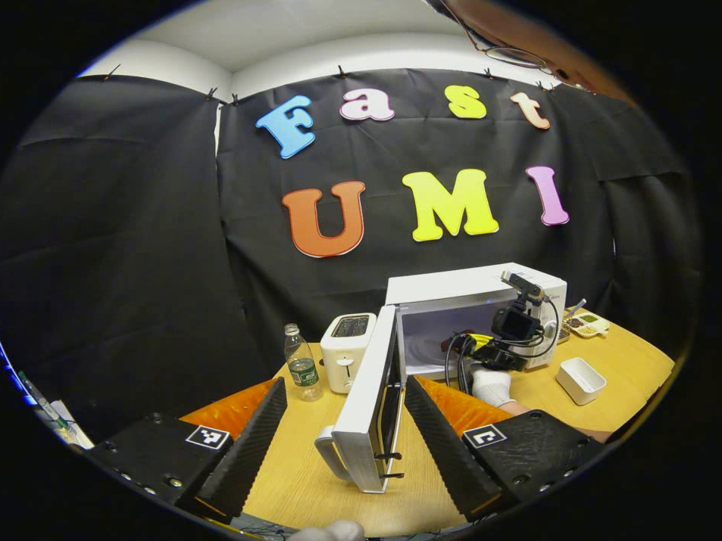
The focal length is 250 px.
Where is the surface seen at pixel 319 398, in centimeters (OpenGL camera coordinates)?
(-9.2, -32.9, -47.2)

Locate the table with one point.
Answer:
(316, 483)

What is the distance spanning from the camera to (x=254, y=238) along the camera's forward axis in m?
0.81

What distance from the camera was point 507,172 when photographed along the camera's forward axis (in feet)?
2.54

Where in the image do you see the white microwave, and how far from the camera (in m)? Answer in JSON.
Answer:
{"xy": [475, 290], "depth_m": 0.447}

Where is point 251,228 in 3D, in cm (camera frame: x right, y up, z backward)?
(-40.2, 17.9, -81.2)

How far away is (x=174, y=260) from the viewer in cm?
61.5

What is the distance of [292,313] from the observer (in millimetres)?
864

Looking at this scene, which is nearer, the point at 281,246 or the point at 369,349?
the point at 369,349

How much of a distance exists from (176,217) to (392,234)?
76.0cm

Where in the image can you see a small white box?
[581, 379]

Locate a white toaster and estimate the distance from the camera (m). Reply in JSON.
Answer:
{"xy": [345, 350], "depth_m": 0.465}

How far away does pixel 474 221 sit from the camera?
32.04 inches

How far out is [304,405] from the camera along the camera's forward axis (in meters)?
0.45

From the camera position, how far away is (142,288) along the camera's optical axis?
1.671ft

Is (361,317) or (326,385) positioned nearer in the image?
(326,385)

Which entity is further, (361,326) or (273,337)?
(273,337)

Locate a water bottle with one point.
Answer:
(302, 365)

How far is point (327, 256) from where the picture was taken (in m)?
0.84

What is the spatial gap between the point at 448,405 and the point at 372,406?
90 mm

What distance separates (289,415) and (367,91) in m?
1.28

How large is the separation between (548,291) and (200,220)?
3.361 ft
